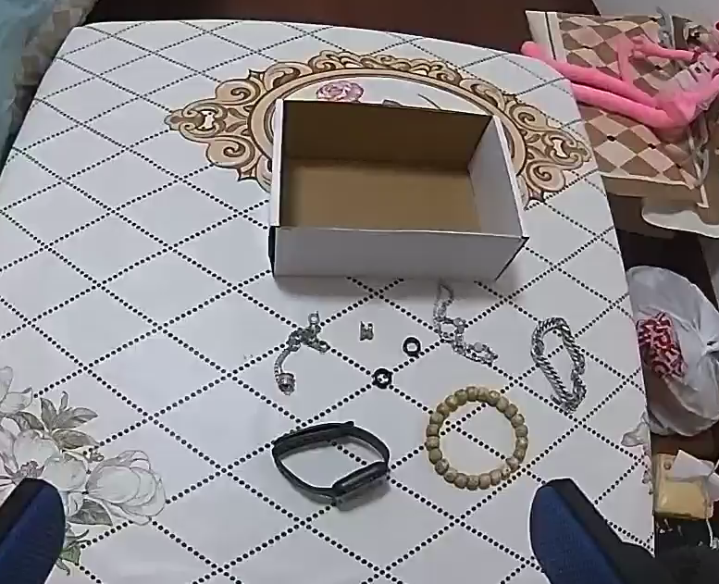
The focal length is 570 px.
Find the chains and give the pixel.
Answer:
[558,362]

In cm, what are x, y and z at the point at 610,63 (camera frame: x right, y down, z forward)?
(50.3, -44.8, 98.0)

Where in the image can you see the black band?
[333,462]

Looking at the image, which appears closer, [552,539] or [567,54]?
[552,539]

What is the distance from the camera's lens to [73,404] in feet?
1.182

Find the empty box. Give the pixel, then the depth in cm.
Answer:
[396,193], 47.8 cm

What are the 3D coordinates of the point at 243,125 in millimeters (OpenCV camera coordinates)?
(-102, -152, 493)

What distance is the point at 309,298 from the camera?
42.5 centimetres

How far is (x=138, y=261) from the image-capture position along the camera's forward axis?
1.370ft

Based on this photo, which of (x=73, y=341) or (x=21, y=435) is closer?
(x=21, y=435)

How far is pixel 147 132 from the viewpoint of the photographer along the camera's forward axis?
47.6 cm

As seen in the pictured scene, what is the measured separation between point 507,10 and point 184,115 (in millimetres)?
1233

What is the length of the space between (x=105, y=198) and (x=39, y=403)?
180 millimetres

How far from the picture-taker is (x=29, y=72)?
51.5 cm

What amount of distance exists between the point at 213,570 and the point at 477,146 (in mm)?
393

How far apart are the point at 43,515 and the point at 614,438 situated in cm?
42.3

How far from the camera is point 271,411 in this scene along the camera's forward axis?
38.3 cm

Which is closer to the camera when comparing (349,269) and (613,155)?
(349,269)

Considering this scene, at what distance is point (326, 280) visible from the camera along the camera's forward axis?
435 millimetres

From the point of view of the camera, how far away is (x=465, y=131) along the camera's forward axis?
463 mm
